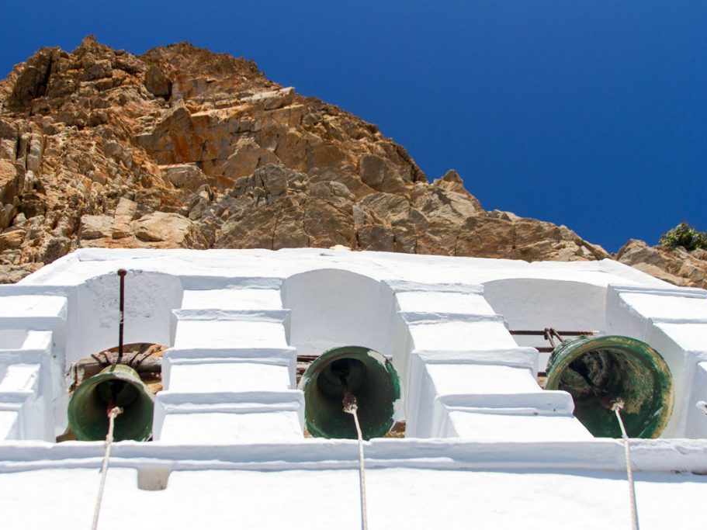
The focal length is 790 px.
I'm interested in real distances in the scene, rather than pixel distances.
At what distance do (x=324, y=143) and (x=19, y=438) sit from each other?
27.4 m

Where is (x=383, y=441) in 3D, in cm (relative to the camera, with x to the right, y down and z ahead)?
(16, 94, 423)

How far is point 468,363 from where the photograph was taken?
5.70 m

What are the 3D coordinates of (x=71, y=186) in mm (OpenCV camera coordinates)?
(-8915, -2474, 24930)

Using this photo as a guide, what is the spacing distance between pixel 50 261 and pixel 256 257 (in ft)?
38.1

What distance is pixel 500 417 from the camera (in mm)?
4968

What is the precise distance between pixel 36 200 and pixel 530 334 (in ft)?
57.8

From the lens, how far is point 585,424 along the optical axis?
628 cm

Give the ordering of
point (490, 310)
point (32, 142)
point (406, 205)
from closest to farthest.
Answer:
point (490, 310)
point (406, 205)
point (32, 142)

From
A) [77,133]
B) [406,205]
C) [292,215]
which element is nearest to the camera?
[292,215]

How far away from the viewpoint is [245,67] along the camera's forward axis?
1798 inches

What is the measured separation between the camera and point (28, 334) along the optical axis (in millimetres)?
5932

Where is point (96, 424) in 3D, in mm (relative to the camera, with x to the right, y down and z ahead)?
(-1909, 1188, 5874)

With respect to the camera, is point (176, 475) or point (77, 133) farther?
point (77, 133)

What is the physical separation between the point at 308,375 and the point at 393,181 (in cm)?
2066

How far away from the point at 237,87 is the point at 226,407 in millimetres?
37877

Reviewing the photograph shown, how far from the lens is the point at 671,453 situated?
14.1ft

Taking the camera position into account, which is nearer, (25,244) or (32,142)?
(25,244)

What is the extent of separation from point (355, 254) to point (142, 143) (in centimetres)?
2734

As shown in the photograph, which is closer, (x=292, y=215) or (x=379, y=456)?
(x=379, y=456)

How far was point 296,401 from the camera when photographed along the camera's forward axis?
4.98 metres

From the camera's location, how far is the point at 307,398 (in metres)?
5.98

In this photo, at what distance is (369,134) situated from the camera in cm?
3489
